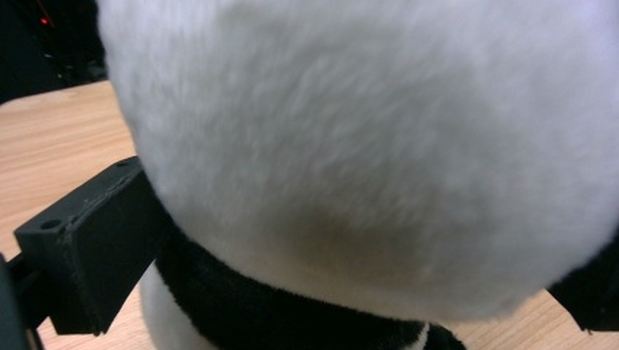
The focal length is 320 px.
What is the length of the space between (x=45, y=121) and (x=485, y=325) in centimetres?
42.6

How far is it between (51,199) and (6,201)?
0.04 meters

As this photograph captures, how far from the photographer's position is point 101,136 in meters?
0.31

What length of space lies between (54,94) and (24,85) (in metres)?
1.15

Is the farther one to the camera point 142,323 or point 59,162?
point 59,162

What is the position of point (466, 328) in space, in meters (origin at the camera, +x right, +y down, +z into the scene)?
(0.087, 0.086, 0.175)

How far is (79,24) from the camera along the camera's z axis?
1.59 m

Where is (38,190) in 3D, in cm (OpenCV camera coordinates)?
(-22.3, 1.2, 25.8)

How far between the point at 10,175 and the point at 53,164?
0.03 m

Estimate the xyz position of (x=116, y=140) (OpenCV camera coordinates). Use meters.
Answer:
(-0.185, -0.033, 0.301)

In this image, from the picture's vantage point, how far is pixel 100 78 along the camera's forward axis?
5.496ft

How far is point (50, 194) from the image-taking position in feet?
0.83

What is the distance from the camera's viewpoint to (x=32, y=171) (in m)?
0.27

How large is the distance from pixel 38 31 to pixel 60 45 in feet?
0.56

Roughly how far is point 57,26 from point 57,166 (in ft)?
5.92

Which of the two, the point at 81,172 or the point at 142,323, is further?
the point at 81,172

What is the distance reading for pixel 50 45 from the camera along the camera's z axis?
4.613 ft

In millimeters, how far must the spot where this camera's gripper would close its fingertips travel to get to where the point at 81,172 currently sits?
260

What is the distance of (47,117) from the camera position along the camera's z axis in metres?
0.33

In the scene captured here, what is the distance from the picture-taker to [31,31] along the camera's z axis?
1178 mm

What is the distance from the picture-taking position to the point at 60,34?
1575 millimetres

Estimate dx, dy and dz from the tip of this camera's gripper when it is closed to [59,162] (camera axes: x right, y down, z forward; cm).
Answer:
(-22.9, -0.7, 17.4)
